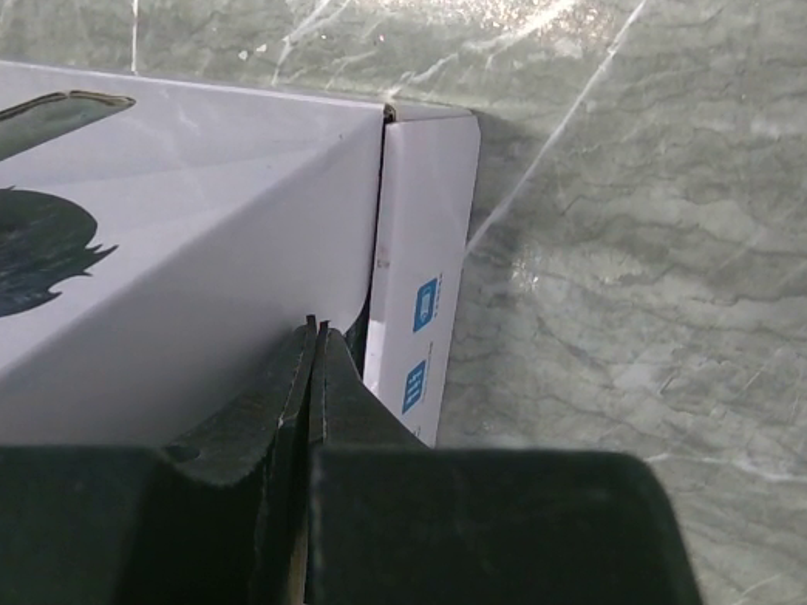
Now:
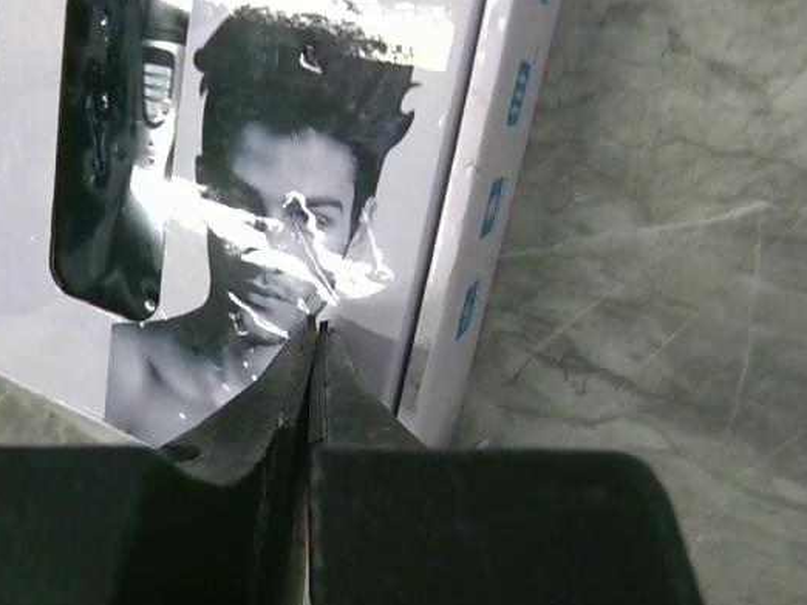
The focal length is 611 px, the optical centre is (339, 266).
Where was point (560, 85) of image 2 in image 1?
[465, 344]
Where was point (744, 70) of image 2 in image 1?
[592, 355]
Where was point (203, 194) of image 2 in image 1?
hidden
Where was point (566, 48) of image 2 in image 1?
[467, 319]
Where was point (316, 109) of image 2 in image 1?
hidden
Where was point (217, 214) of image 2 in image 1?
hidden
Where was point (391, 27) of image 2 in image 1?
hidden
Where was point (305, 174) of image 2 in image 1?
hidden
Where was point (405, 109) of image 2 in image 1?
hidden
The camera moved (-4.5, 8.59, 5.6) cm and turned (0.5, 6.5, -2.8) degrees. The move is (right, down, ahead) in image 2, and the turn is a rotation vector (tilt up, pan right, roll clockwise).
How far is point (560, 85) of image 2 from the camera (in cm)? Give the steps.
Match in image 1: (465, 344)
Lens distortion: small
Corrected for the turn = (465, 344) rotated by (-0.5, -6.5, 2.8) degrees = (390, 352)
Shift in y = 352 - 85 = 267 px
Pixels from centre = 352 - 266 = 86 px
Depth = (focal length * move down - pixels from centre * move ahead) / shift = (611 * 8.59 - 86 * 5.6) / 267 = (5248.49 - 481.6) / 267 = 4766.89 / 267 = 17.9 cm
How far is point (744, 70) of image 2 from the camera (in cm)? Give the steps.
Match in image 1: (592, 355)
Lens distortion: small
Corrected for the turn = (592, 355) rotated by (-0.5, -6.5, 2.8) degrees = (510, 367)
Shift in y = 367 - 70 = 297 px
Pixels from centre = 367 - 266 = 101 px
Depth = (focal length * move down - pixels from centre * move ahead) / shift = (611 * 8.59 - 101 * 5.6) / 297 = (5248.49 - 565.6) / 297 = 4682.89 / 297 = 15.8 cm
